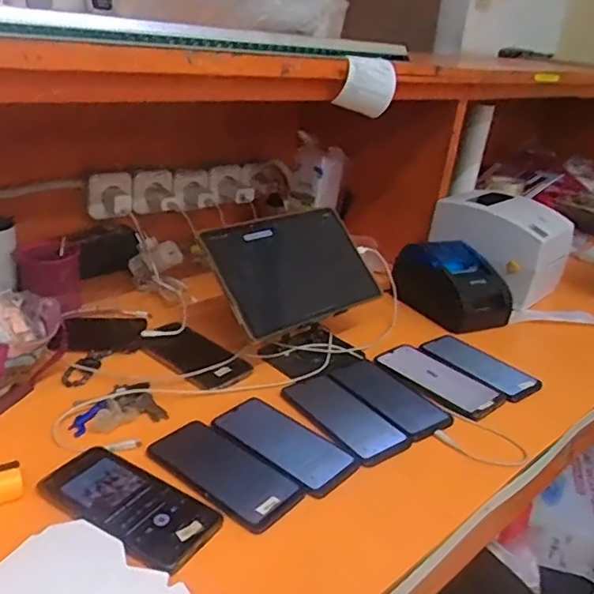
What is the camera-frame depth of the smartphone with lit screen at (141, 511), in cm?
53.5
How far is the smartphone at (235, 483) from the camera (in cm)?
58.4
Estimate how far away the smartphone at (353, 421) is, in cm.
68.0
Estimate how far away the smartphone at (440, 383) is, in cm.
77.7
